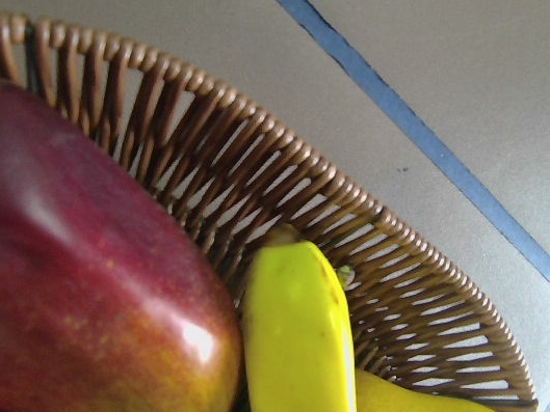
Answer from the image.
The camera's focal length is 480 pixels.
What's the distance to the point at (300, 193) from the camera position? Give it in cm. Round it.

15

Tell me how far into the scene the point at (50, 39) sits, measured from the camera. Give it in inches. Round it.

5

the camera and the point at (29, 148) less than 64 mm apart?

no

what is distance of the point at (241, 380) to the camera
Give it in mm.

129

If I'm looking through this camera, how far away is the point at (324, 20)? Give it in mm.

188

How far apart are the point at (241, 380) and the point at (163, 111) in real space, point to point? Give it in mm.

77

